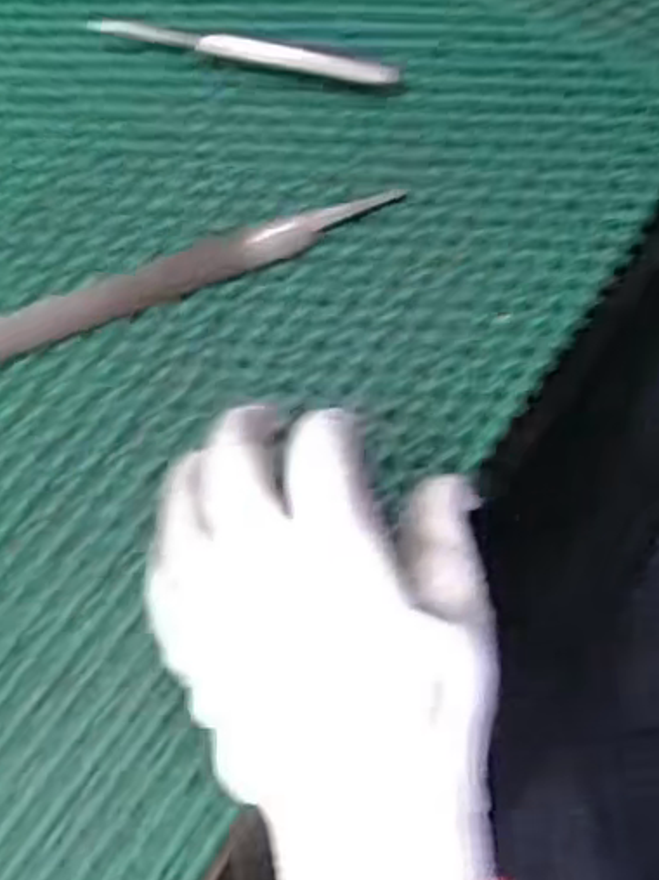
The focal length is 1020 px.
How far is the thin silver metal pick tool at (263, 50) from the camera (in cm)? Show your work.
Edges: (88, 21), (401, 80)
Actual size across the line of sight ≈ 14.7 cm
Size in pixels = √((401 - 88)² + (80 - 21)²) = 319 px
Depth = focal length · actual size / size in pixels = 1020 · 14.7 / 319 = 47.0 cm
